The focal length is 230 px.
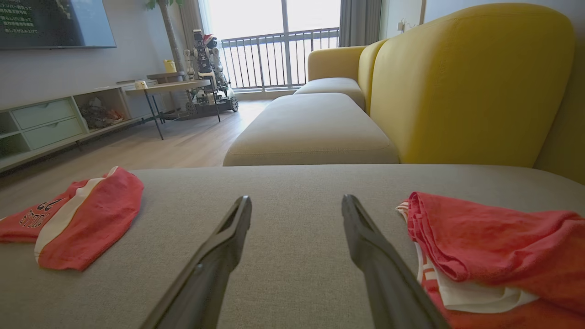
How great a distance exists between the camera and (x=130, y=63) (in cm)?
268.2

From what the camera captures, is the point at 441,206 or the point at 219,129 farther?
the point at 219,129

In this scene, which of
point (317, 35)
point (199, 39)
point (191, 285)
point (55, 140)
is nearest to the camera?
point (191, 285)

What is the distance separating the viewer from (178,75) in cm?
282.7

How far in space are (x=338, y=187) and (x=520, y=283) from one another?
0.243 meters

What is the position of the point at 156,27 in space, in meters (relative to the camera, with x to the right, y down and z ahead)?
(-1.874, -2.141, 3.013)

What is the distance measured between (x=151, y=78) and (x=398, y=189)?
3.308 meters

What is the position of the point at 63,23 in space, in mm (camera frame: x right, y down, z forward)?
(-2113, -1476, 1932)

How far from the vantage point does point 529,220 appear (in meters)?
0.230

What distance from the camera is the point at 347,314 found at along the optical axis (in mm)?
202

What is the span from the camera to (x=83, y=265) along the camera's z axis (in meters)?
0.266

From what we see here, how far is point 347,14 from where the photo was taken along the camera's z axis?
10.250 ft

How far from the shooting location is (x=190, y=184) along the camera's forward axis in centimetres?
44.3

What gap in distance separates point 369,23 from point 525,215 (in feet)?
12.198

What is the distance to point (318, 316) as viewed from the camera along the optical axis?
0.202m

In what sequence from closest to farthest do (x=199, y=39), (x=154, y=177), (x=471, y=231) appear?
(x=471, y=231) < (x=154, y=177) < (x=199, y=39)

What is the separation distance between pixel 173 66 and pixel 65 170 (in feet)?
6.186

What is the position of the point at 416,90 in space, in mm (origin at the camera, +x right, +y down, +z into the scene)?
(337, -253, 609)

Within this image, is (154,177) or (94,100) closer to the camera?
(154,177)

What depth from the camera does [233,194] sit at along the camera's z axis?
1.270ft

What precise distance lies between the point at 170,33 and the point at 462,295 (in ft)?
12.960

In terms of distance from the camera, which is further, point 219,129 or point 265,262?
point 219,129

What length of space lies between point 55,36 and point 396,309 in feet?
10.264
